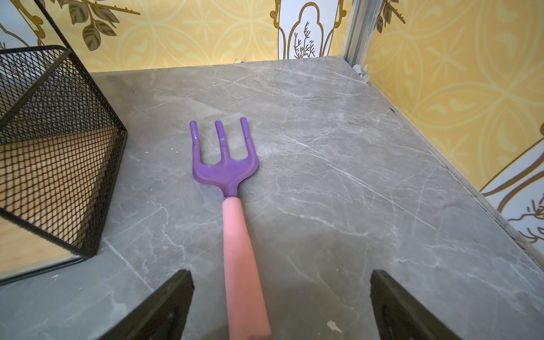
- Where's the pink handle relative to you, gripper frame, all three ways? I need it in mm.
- left 21 millimeters, down 43 millimeters, forward 11 millimeters
